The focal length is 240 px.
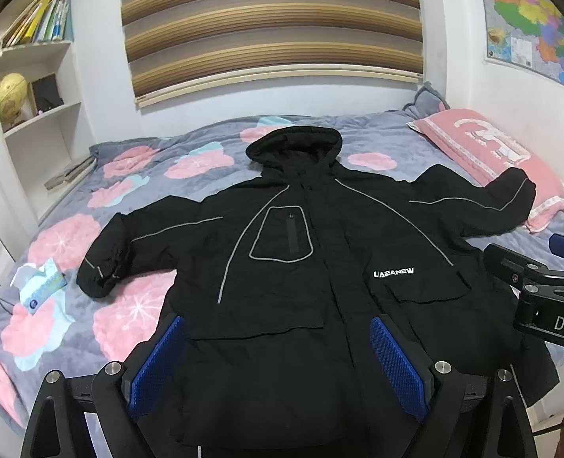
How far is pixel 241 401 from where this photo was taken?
18.8cm

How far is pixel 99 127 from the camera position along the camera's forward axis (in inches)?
36.22

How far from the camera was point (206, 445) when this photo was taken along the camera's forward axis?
5.79 inches

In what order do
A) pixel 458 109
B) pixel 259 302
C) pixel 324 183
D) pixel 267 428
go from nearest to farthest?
1. pixel 267 428
2. pixel 259 302
3. pixel 324 183
4. pixel 458 109

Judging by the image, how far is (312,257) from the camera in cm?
35.6

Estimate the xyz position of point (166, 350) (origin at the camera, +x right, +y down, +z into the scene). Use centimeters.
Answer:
(-4.6, 4.8, 8.0)

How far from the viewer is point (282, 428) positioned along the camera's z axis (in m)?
0.165

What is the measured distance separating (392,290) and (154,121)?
1.197 meters

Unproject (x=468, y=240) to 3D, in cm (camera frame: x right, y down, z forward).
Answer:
(36.9, 1.6, 37.7)

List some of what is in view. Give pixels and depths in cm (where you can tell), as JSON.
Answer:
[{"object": "black jacket", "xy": [324, 262], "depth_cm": 34.9}, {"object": "small tissue packet", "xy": [41, 288]}]

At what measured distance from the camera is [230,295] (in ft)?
0.992

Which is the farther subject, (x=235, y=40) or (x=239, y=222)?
(x=235, y=40)

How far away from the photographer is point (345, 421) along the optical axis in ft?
0.543

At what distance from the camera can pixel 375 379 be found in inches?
7.70

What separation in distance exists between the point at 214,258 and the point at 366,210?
0.300 m

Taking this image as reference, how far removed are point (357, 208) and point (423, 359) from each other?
1.386ft

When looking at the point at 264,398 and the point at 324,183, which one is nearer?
the point at 264,398

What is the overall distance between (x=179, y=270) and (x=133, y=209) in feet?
1.190
